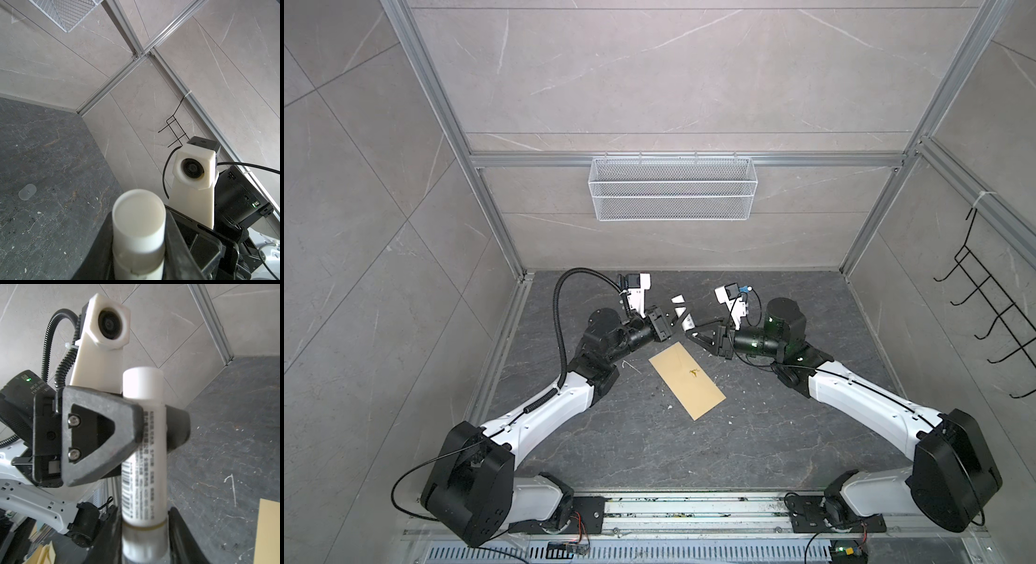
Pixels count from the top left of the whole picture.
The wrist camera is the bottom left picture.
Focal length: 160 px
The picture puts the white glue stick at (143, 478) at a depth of 0.077 m.
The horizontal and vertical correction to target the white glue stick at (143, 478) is 0.000 m to the left and 0.030 m up.
